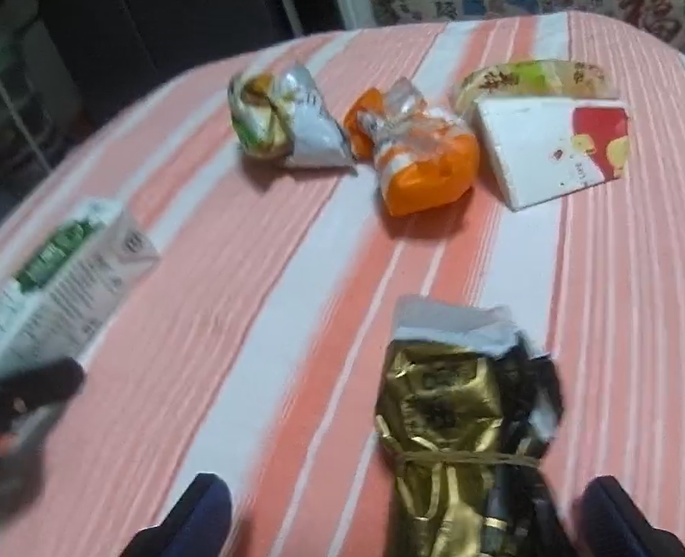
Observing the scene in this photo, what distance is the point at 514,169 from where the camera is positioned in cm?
18.8

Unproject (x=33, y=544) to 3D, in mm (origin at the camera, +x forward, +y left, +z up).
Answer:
(145, 132, -100)

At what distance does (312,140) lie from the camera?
0.774 ft

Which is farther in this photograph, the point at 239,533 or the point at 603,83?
the point at 603,83

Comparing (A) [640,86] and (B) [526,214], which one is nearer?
(B) [526,214]

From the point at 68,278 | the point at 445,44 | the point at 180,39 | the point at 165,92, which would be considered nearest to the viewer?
the point at 68,278

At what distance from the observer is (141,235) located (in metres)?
0.23

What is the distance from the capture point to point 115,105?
1395mm

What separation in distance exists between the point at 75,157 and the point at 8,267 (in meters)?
0.17

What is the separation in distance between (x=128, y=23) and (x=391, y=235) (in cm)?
130.8

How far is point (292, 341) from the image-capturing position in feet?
0.58

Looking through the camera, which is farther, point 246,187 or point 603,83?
point 246,187

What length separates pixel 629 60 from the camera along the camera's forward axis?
25.9 cm

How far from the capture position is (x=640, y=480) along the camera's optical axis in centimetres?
10.1

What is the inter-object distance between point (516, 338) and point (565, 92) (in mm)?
176

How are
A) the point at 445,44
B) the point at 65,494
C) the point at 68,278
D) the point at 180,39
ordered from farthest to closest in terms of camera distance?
the point at 180,39, the point at 445,44, the point at 68,278, the point at 65,494

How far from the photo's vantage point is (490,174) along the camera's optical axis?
8.31 inches

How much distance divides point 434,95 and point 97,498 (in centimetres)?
28.2

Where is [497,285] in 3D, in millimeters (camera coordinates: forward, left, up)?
(166, -55, -2)

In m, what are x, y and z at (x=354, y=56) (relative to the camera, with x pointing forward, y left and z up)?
(0.379, -0.005, 0.189)

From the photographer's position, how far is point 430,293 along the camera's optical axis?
0.17m

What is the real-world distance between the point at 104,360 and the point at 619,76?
12.94 inches

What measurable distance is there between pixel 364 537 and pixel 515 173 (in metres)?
0.15
